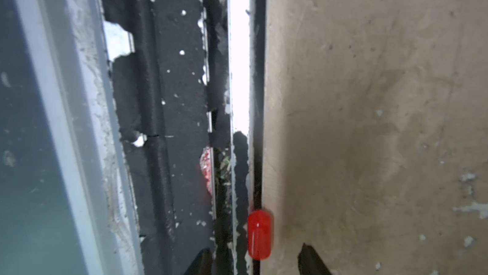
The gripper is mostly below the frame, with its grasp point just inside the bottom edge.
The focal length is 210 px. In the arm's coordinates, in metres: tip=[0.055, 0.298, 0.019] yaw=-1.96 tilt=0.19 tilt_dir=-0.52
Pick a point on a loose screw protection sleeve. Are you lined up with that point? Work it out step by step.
Loose screw protection sleeve: pixel (259, 234)
Where the gripper would land: (256, 246)
Offset right in the picture ≈ 0.001 m
Offset up in the picture ≈ 0.007 m
Picture right, in the arm's axes = (cos(yaw), sin(yaw)) = (cos(-1.96), sin(-1.96)) = (-0.379, -0.925)
Picture up, in the arm's axes = (-sin(yaw), cos(yaw)) = (0.925, -0.379)
Move = offset right × picture right + offset up × picture up = 0.001 × (-0.379, -0.925) + 0.007 × (0.925, -0.379) = (0.006, -0.004) m
New position = tip + move = (0.055, 0.298) + (0.006, -0.004) = (0.061, 0.294) m
Distance to move = √(0.006² + (-0.004)²) = 0.007 m
Lined up (within 0.02 m)? 0.007 < 0.02, so yes
